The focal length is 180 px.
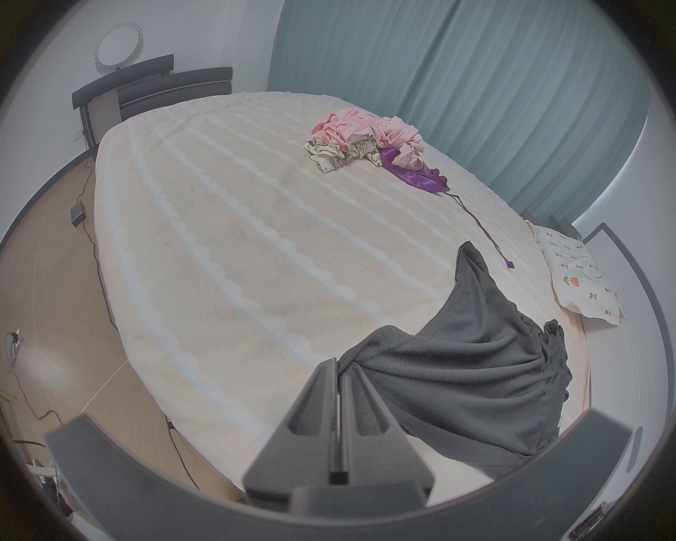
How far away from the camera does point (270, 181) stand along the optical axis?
0.268m

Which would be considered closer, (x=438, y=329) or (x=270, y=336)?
(x=270, y=336)

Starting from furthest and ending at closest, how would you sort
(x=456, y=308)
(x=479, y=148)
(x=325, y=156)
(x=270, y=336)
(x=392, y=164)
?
(x=479, y=148) → (x=392, y=164) → (x=325, y=156) → (x=456, y=308) → (x=270, y=336)

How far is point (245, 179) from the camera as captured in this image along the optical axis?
25.7cm

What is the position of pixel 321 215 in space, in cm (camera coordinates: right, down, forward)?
(-2.3, -8.0, 25.7)

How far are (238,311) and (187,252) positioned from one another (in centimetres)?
9.6

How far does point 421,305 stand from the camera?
0.218 metres

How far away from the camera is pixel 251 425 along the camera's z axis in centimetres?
10.7

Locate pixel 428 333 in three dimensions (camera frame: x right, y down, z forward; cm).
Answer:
(10.6, 7.3, 19.3)

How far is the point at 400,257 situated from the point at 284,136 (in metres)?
0.403

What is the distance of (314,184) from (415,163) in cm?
31.6

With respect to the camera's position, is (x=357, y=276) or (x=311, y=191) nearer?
(x=357, y=276)

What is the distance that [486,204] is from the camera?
59.8 centimetres

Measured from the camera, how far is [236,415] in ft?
0.356

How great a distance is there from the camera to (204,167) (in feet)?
0.820

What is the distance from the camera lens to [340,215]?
0.879ft

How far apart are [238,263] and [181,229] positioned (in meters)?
0.095

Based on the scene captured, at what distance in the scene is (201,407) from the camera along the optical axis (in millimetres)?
102

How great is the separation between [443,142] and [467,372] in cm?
159.0

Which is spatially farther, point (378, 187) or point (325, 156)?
point (378, 187)

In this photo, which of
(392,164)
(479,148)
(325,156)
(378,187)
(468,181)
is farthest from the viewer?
(479,148)

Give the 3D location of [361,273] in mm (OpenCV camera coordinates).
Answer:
(29, 3, 219)

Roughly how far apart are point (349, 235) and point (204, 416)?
0.252m
